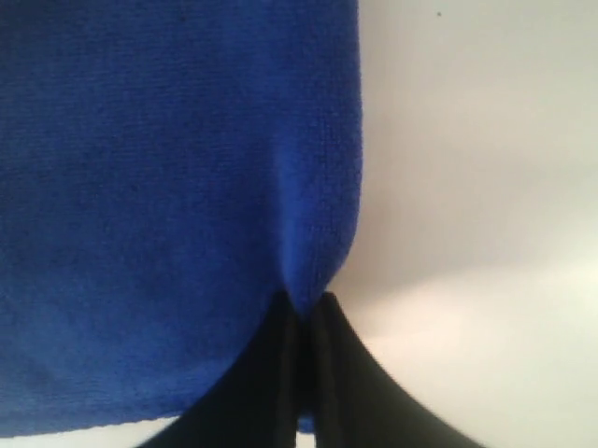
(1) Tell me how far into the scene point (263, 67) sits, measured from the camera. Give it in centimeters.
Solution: 11cm
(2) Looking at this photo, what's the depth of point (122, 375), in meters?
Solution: 0.13m
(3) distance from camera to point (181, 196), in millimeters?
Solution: 114mm
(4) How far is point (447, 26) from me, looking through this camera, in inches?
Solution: 4in
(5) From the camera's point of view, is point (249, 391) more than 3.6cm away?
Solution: Yes
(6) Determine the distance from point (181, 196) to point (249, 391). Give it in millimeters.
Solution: 56mm
